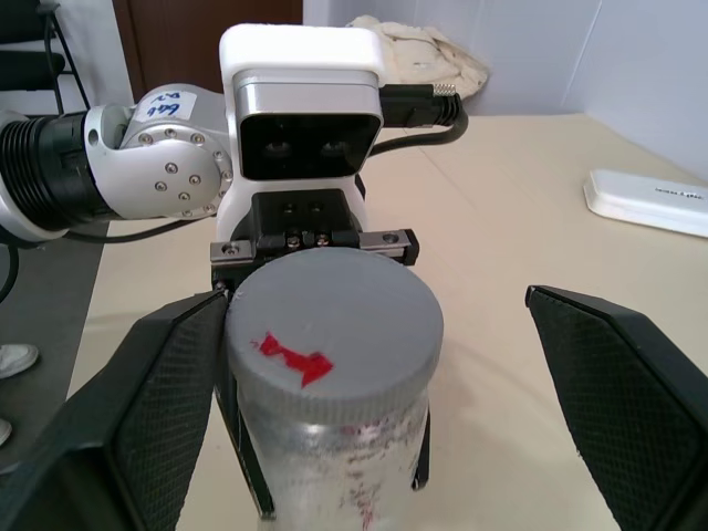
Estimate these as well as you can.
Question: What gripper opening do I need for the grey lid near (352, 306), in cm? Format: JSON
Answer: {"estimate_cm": 4.5}

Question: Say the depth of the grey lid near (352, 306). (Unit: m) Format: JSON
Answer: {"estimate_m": 0.097}

